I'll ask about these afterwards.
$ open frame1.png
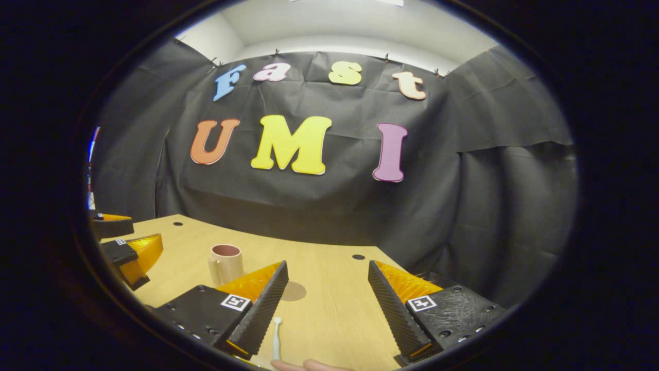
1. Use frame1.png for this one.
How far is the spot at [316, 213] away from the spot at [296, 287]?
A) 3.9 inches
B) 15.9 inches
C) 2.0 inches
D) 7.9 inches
B
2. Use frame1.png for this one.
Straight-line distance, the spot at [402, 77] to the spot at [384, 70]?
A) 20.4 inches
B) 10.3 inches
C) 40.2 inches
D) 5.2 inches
D
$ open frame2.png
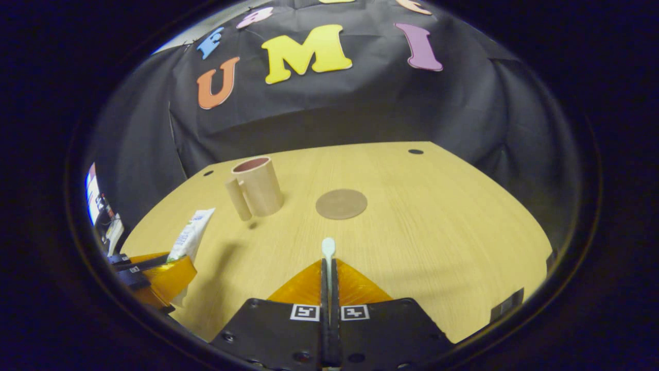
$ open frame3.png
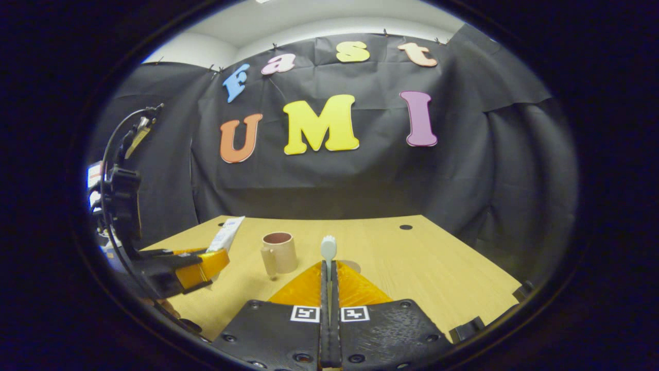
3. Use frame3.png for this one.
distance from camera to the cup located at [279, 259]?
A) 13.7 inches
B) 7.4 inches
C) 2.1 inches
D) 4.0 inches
A
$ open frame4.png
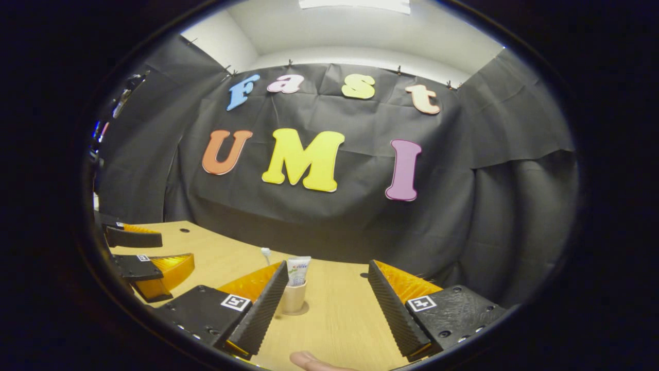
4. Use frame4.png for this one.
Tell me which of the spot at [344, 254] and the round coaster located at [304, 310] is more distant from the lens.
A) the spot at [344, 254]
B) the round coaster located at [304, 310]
A
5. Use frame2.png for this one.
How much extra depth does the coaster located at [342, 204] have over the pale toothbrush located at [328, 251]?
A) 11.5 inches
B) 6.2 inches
B
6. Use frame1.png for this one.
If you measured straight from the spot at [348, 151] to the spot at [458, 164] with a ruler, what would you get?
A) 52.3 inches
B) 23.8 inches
B
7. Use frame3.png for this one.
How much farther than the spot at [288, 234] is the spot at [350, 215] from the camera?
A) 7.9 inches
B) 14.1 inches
B
